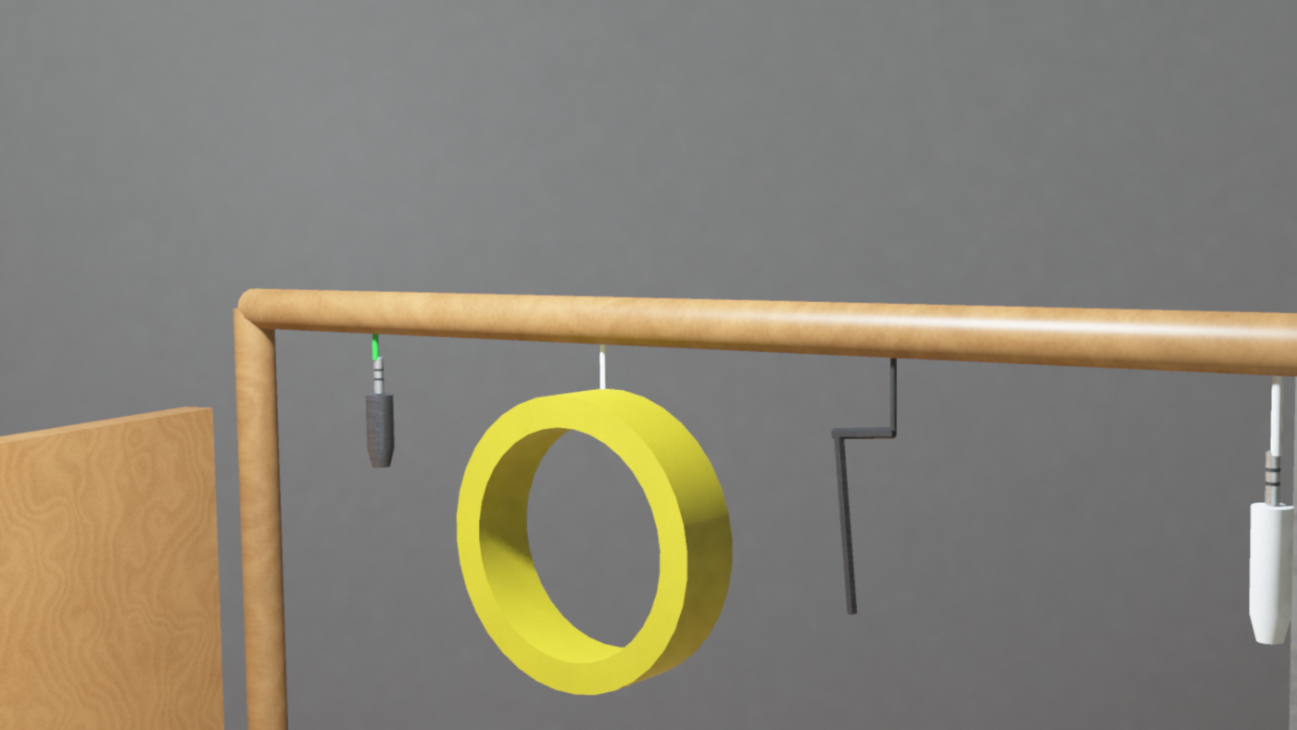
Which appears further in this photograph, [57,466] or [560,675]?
[57,466]

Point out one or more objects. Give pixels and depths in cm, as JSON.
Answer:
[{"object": "hex key", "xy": [844, 499], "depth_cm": 50.8}]

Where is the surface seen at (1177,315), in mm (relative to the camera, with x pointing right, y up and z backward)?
(135, 13, -437)

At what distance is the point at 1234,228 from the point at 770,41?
1.119m

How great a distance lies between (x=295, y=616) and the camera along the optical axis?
3523mm

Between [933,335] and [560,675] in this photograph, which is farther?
[560,675]

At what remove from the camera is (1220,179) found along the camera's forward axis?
148.19 inches

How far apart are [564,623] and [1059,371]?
3295 millimetres

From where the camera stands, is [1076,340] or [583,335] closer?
[1076,340]

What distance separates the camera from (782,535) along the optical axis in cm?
367.4

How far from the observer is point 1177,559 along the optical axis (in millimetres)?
3823

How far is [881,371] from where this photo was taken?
12.067 feet

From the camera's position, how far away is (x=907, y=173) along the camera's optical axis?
365.1cm

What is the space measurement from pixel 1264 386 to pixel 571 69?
1.690 m

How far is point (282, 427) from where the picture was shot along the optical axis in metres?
3.488

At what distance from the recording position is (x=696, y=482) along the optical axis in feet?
1.741

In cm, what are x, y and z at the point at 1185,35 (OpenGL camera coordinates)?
(116.5, 71.5, -372.4)

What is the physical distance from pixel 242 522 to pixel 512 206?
287.5 centimetres
